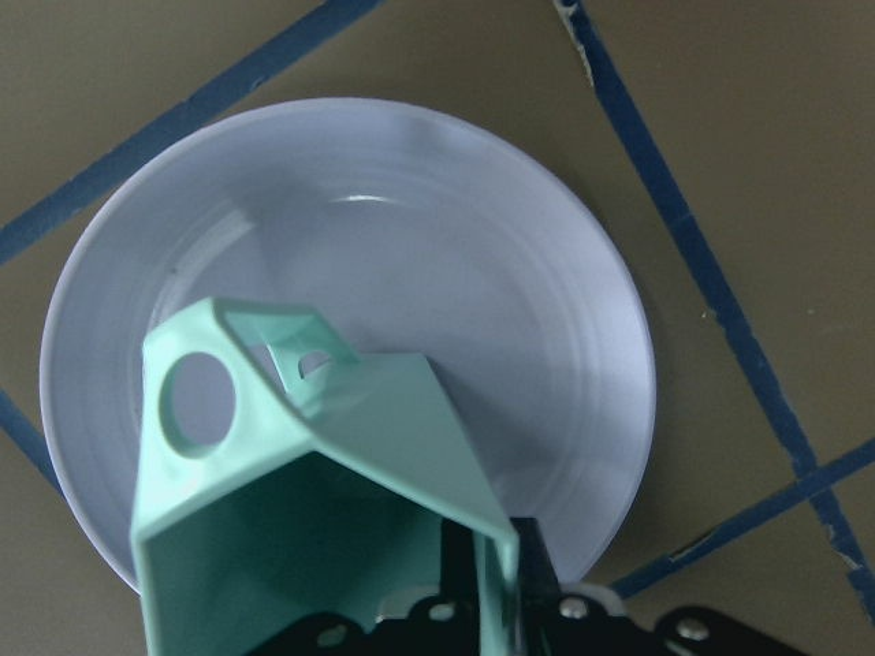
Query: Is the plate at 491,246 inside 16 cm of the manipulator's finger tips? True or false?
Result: True
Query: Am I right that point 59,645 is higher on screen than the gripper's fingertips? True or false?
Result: False
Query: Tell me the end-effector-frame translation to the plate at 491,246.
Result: Right: 0.4 cm / up: 7.9 cm / forward: 6.5 cm
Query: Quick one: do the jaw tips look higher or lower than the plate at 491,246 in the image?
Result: Lower
